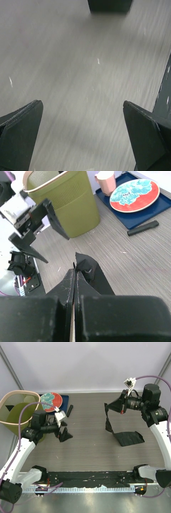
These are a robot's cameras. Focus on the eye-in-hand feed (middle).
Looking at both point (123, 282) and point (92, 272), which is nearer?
point (92, 272)

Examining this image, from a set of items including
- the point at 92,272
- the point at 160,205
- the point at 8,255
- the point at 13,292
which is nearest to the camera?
the point at 92,272

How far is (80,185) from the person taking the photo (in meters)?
0.493

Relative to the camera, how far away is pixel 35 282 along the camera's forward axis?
0.647 m

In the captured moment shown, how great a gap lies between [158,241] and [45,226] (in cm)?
60.6

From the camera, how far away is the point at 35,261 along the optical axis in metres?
0.727

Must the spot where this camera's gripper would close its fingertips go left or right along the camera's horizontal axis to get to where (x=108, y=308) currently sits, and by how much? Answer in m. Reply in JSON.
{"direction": "right", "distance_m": 0.017}

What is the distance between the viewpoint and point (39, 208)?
1.108 ft

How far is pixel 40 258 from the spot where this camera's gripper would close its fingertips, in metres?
0.253

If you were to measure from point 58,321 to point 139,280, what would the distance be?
19.66 inches

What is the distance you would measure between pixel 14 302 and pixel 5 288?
80.3 centimetres

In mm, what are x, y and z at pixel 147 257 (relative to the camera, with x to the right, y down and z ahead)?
(228, 6, 528)

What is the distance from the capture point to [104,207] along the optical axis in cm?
73.7

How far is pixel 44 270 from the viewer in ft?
2.215

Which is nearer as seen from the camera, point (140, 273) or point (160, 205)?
point (140, 273)

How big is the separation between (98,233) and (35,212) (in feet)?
1.246

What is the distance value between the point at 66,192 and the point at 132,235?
0.316 meters

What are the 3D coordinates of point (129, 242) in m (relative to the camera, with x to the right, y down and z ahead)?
(0.179, -0.058, 0.585)

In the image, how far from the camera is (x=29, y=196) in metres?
0.480

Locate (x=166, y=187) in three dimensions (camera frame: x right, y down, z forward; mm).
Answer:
(370, -319, 657)

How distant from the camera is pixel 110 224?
0.667m

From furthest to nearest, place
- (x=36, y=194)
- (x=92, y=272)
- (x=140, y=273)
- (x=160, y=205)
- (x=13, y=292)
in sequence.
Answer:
(x=13, y=292) > (x=160, y=205) > (x=140, y=273) > (x=36, y=194) > (x=92, y=272)

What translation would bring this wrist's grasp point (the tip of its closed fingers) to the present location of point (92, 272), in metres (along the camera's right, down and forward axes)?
(0.020, 0.001, 0.011)

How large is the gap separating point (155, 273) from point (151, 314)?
1.685 feet

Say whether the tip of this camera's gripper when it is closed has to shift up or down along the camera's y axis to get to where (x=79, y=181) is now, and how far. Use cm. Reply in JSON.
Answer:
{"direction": "up", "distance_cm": 27.9}

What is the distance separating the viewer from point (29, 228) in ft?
1.210

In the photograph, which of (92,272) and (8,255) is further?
(8,255)
